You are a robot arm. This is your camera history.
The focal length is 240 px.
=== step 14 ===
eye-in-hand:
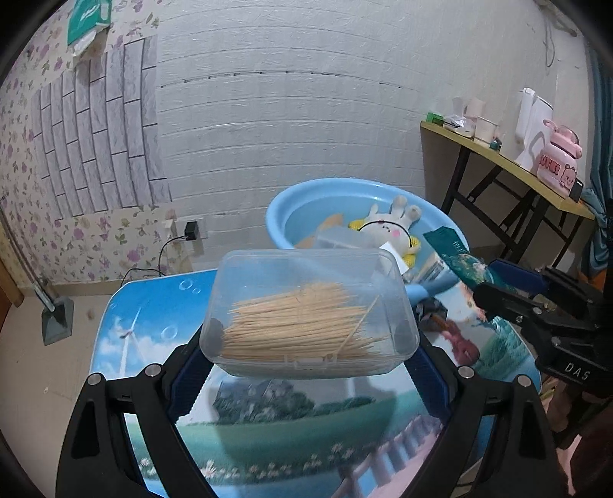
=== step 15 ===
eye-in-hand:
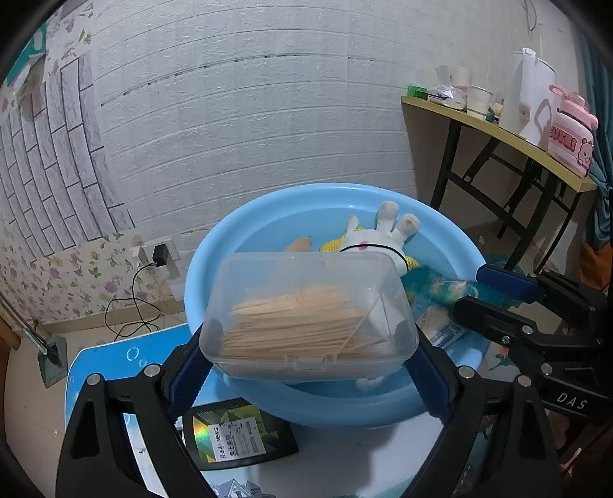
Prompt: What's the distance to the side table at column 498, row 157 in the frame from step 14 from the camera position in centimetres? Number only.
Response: 41.6

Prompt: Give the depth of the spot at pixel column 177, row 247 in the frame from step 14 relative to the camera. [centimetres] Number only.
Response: 83.0

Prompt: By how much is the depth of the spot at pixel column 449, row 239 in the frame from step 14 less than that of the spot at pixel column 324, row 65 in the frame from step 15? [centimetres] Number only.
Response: 31.3

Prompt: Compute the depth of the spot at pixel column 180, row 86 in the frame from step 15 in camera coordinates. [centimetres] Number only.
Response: 39.8

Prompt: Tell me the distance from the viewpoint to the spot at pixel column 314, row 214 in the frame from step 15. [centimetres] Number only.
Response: 27.5

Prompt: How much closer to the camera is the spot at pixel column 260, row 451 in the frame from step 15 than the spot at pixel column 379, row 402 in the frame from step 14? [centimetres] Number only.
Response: 6.4

